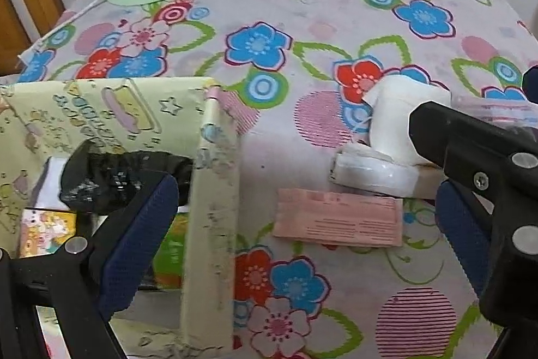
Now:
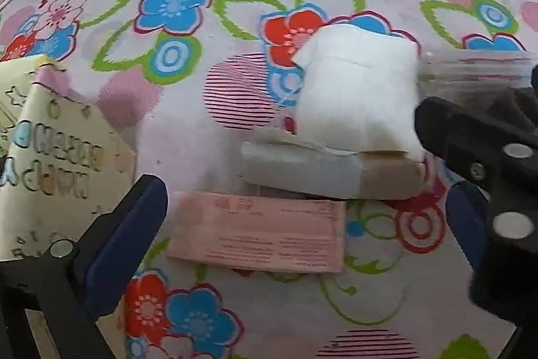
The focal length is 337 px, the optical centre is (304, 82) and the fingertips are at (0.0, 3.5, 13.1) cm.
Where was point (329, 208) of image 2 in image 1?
[392, 202]
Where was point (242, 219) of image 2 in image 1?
[332, 207]
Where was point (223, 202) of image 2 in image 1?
[318, 196]
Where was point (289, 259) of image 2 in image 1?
[367, 236]
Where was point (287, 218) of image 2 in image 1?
[364, 208]
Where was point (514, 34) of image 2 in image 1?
[521, 87]
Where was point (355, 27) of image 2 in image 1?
[407, 77]
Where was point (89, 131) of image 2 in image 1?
[232, 138]
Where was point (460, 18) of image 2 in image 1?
[481, 73]
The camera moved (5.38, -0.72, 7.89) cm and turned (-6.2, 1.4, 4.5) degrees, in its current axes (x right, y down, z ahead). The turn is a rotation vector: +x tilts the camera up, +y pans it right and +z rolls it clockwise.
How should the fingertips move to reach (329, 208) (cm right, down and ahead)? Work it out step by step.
Same point in image 1: (392, 202)
Lens distortion: too large to triangulate
Depth ≈ 16.9 cm
Right of the camera ≈ 1.3 cm
Down from the camera ≈ 6.7 cm
From the fingertips = (right, down, depth) − fingertips = (1.3, 6.7, 16.9) − (0.0, 3.5, 13.1) = (1.3, 3.2, 3.8) cm
Would the fingertips close on that exact spot? no
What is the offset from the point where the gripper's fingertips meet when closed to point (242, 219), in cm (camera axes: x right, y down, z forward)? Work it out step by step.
Same point in image 1: (332, 207)
Lens distortion: too large to triangulate
Depth ≈ 16.3 cm
Right of the camera ≈ -3.2 cm
Down from the camera ≈ 7.1 cm
From the fingertips = (right, down, depth) − fingertips = (-3.2, 7.1, 16.3) − (0.0, 3.5, 13.1) = (-3.2, 3.6, 3.2) cm
Would the fingertips close on that exact spot? no
